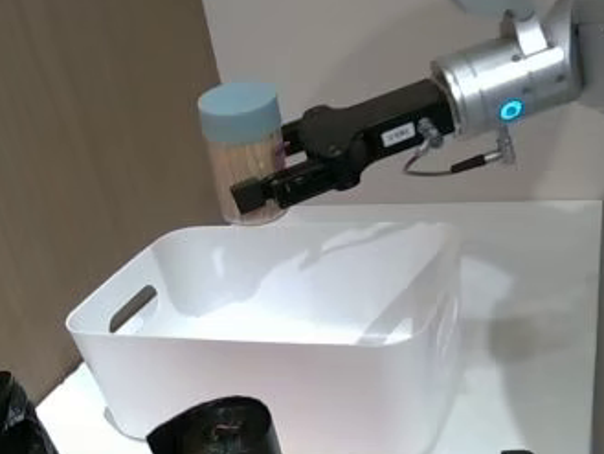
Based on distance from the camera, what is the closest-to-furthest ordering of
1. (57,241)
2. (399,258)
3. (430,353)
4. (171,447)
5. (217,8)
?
(171,447)
(430,353)
(399,258)
(57,241)
(217,8)

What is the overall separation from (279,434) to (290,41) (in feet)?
1.857

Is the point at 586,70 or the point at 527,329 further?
the point at 527,329

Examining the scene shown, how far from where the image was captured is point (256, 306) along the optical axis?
729 millimetres

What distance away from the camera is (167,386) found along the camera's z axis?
55.9cm

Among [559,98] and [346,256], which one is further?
[346,256]

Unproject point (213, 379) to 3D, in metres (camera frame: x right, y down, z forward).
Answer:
(-0.066, 0.114, 0.540)

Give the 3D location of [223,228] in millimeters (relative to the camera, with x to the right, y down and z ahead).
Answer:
(-77, 2, 712)

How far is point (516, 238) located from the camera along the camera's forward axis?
0.854 metres

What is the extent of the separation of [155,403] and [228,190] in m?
0.210

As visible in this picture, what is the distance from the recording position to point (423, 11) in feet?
2.895

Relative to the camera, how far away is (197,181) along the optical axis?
3.134ft

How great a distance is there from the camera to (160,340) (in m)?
0.536

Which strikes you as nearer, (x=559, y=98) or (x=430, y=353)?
(x=559, y=98)

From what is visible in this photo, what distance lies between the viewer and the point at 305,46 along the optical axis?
94.8 cm

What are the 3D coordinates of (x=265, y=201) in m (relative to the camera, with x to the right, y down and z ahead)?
(-0.022, -0.015, 0.443)

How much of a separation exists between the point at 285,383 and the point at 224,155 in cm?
17.7

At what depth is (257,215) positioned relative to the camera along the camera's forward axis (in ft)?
1.479

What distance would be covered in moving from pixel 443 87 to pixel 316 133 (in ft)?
0.283

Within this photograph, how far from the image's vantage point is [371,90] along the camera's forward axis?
0.944 m

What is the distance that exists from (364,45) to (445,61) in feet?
1.556

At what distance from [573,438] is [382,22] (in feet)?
1.844

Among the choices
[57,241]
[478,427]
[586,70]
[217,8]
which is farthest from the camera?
[217,8]
